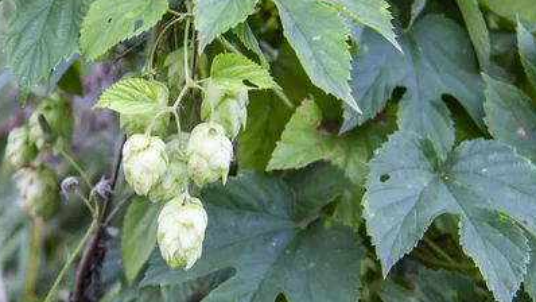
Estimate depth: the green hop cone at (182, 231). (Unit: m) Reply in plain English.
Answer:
Looking through the camera, the green hop cone at (182, 231) is about 0.51m away.
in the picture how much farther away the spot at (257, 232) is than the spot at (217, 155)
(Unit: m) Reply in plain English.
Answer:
Depth-wise, the spot at (257, 232) exceeds the spot at (217, 155) by 0.14m.
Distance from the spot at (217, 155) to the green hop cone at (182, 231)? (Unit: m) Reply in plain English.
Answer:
The spot at (217, 155) lies at a distance from the green hop cone at (182, 231) of about 0.04m.
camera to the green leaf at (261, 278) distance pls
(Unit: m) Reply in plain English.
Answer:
The distance between the lens and the green leaf at (261, 278) is 0.62m.
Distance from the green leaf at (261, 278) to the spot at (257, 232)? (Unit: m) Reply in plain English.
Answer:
distance from the spot at (257, 232) to the green leaf at (261, 278) is roughly 0.03m
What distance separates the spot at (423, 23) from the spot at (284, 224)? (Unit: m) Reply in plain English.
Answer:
The real-world distance between the spot at (423, 23) and the spot at (284, 224) is approximately 0.14m.
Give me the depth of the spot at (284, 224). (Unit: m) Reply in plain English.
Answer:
From where the picture was taken, the spot at (284, 224) is about 0.65m away.
